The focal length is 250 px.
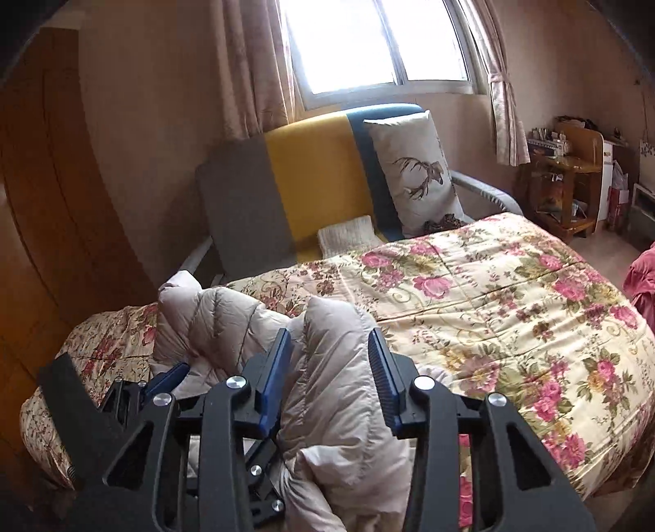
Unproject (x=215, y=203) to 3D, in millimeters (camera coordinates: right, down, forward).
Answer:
(-497, -319, 1017)

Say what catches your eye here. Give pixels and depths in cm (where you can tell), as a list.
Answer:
- floral bedspread (512, 307): 29.6 cm
- wooden wardrobe (41, 205)
- deer pillow (418, 172): 87.2 cm

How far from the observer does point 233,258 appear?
1092 mm

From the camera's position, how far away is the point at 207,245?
39.86 inches

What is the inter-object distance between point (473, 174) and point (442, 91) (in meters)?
0.54

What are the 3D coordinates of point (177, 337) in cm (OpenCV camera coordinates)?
(-14.6, 6.0, 21.1)

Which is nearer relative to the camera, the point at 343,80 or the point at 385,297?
the point at 385,297

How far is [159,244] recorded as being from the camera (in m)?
1.35

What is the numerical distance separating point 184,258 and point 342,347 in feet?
5.07

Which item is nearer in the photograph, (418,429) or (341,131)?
(418,429)

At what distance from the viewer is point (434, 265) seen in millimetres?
419

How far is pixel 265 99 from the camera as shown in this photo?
3.061 ft

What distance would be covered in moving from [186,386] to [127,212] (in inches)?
64.60

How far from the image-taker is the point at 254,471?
12.1cm

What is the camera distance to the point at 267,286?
50.3 cm

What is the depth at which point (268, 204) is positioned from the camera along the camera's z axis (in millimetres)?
1018

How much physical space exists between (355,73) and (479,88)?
800mm

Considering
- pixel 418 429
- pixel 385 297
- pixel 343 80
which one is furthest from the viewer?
pixel 343 80
